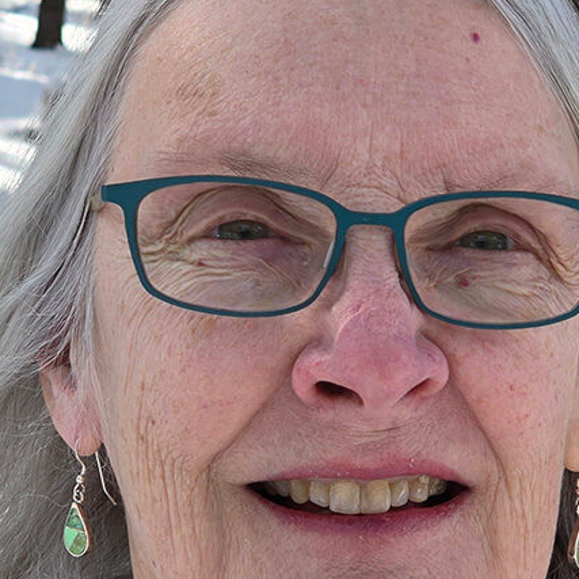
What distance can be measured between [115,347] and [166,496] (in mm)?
185

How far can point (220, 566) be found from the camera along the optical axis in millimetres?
1534

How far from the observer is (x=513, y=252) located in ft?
5.29

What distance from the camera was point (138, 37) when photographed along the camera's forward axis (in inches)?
68.3

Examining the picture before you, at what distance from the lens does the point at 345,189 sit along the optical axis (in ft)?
5.06

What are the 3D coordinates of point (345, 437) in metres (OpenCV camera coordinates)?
(0.05, 0.15, 1.47)

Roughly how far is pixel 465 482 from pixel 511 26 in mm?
504

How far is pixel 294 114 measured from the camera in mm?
1546

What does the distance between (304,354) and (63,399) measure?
47 cm

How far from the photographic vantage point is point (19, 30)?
1752 centimetres

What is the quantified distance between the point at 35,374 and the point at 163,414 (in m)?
0.44

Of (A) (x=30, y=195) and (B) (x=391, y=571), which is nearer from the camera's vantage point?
(B) (x=391, y=571)

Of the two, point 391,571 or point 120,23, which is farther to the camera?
point 120,23

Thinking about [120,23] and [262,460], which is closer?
[262,460]

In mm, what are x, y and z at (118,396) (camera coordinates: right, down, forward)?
(-188, 118, 1649)

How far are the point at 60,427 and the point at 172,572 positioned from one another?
338mm

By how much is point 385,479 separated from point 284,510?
0.35 feet

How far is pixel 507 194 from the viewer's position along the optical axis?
1.56m

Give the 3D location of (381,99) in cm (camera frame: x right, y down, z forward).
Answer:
(9, -19, 154)

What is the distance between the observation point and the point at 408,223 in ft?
5.07

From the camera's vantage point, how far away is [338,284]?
60.4 inches
